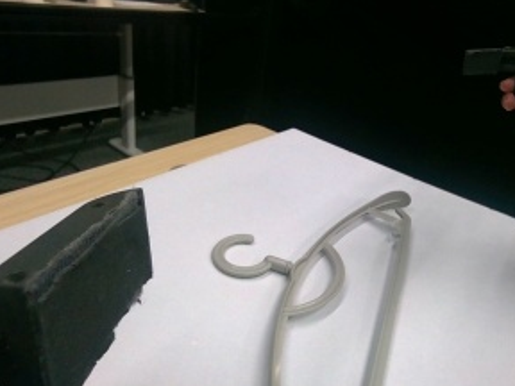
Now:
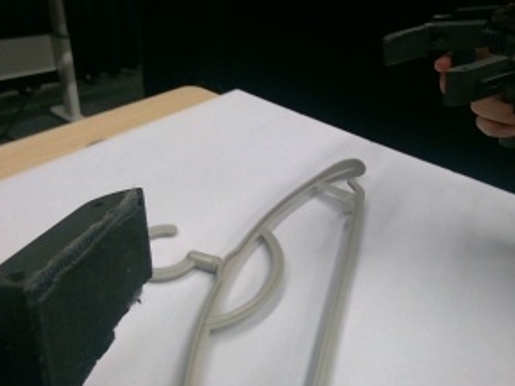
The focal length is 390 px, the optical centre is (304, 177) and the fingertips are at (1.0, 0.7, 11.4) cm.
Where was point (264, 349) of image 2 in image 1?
[331, 336]
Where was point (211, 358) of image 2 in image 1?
[289, 339]
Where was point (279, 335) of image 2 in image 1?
[343, 326]
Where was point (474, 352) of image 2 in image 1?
[512, 356]
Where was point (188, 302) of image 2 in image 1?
[267, 296]
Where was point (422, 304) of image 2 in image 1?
[465, 314]
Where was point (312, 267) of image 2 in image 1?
[367, 277]
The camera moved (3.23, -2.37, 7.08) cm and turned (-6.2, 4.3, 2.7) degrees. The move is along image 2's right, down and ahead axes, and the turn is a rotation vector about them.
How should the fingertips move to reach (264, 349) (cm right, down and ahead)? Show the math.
Same point in image 1: (331, 336)
Lens distortion: small
Without the rotation = (331, 336) rotated by (6.2, -4.3, -2.7) degrees = (307, 288)
Parallax in y = 288 - 349 = -61 px
Pixels from centre = 288 - 177 = 111 px
Depth = (focal length * move down - pixels from centre * move ahead) / parallax = (390 * (-2.37) - 111 * 7.08) / (-61) = (-924.3 - 785.88) / (-61) = -1710.18 / (-61) = 28.0 cm
Right of the camera = (x - centre x) * depth / focal length = (264 - 304) * 28.0 / 390 = -2.9 cm
Down from the camera = (y - centre y) * depth / focal length = (349 - 177) * 28.0 / 390 = 12.3 cm
From the fingertips = (right, down, depth) - fingertips = (-2.9, 12.3, 28.0) - (1.0, 0.7, 11.4) = (-3.9, 11.6, 16.6) cm
If I closed now, would that point be between the fingertips? no
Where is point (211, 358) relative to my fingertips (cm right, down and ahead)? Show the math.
Same point in image 1: (289, 339)
Lens distortion: small
Without the rotation = (289, 339) rotated by (6.2, -4.3, -2.7) degrees = (267, 293)
Parallax in y = 293 - 358 = -65 px
Pixels from centre = 293 - 177 = 116 px
Depth = (focal length * move down - pixels from centre * move ahead) / parallax = (390 * (-2.37) - 116 * 7.08) / (-65) = (-924.3 - 821.28) / (-65) = -1745.58 / (-65) = 26.9 cm
Right of the camera ~ -6.4 cm
Down from the camera ~ 12.6 cm
From the fingertips = (right, down, depth) - fingertips = (-6.4, 12.6, 26.9) - (1.0, 0.7, 11.4) = (-7.4, 11.9, 15.5) cm
If I closed now, would that point be between the fingertips? no
